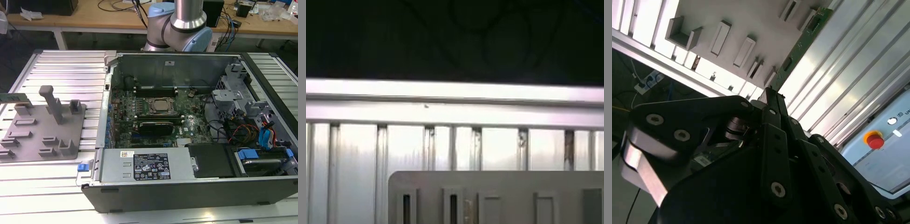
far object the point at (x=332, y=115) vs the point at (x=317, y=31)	The point at (x=317, y=31)
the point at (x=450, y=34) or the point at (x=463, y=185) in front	The point at (x=463, y=185)
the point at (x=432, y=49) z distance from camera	123.9 cm
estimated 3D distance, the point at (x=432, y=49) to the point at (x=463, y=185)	92.5 cm
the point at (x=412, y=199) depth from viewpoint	32.2 cm
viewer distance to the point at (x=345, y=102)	36.4 cm
